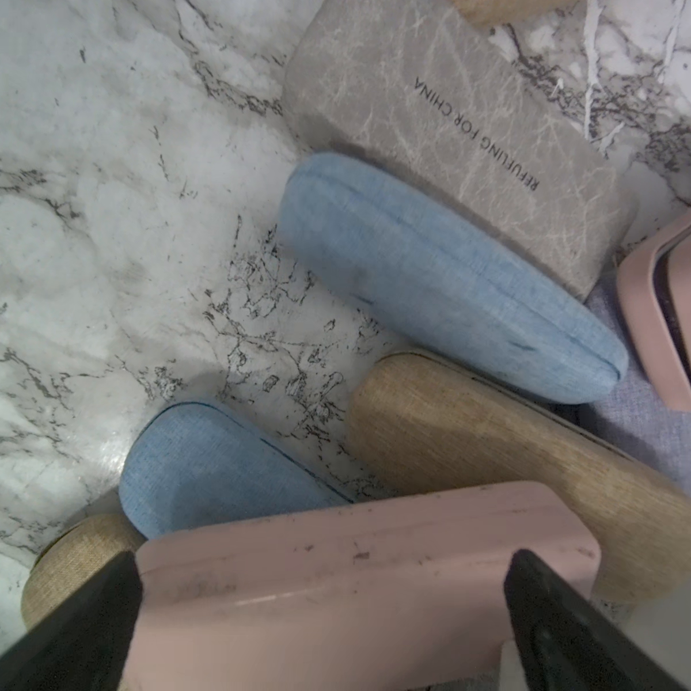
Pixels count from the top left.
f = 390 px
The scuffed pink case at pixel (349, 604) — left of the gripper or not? No
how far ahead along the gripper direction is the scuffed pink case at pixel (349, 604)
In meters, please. Roughly 0.007 m ahead of the tips.
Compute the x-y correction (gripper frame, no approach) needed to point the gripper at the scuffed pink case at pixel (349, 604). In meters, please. Shift 0.010 m right and 0.024 m down.
